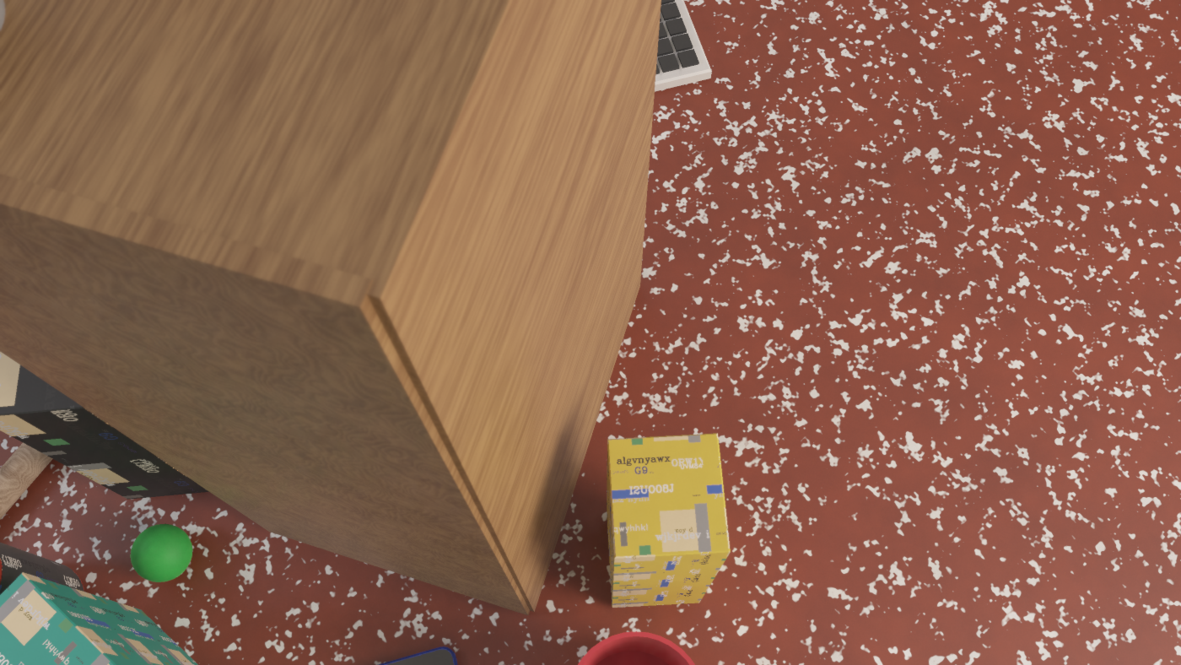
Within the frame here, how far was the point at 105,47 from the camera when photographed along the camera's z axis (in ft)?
0.879

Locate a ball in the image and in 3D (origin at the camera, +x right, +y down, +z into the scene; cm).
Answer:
(161, 553), at (-31.3, 16.1, 73.2)

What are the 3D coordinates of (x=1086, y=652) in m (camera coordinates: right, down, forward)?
(0.364, 0.235, 0.735)

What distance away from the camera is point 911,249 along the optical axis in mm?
867

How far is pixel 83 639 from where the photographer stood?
1.923 feet

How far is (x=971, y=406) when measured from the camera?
31.91 inches

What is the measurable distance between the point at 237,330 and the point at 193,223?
0.048 meters

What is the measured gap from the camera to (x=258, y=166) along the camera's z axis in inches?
9.95

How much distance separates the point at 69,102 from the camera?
0.857 feet

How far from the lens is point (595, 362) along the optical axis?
2.287 ft

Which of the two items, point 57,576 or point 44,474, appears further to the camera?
point 44,474

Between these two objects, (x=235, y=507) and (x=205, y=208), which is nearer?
(x=205, y=208)

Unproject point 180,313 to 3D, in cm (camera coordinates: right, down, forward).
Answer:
(-11.8, -0.5, 28.9)

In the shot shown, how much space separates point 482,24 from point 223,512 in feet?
2.030

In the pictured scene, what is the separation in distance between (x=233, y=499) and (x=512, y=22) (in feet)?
1.560

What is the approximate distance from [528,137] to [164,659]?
1.709ft

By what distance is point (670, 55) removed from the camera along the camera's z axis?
36.60 inches

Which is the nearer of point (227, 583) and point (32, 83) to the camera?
point (32, 83)
